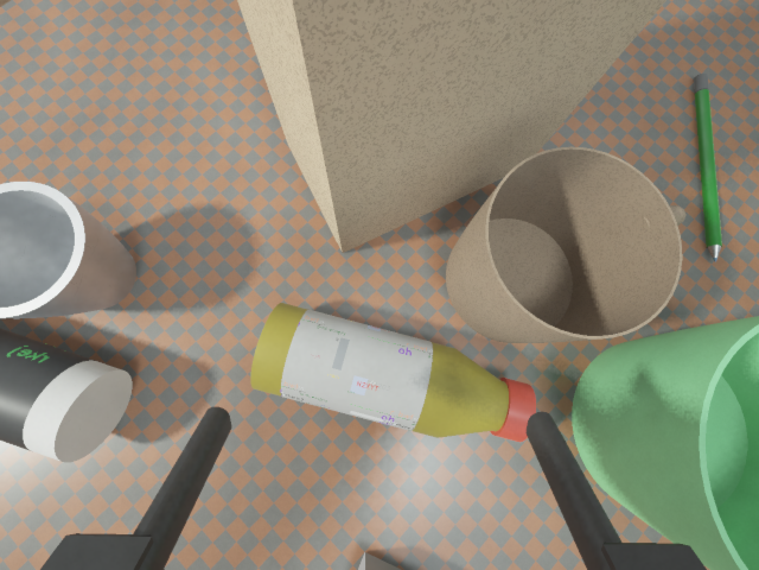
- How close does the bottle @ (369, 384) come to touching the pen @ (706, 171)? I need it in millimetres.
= 157
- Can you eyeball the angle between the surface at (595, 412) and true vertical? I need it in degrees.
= 6
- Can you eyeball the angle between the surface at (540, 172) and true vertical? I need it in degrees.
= 0
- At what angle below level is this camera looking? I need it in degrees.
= 79
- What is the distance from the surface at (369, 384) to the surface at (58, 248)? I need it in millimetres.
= 194
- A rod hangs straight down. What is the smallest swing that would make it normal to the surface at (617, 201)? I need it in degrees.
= 90
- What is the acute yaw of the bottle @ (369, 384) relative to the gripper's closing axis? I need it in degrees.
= 14
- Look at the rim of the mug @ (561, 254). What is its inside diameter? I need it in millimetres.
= 80
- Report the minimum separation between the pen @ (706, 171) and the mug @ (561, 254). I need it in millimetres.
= 73
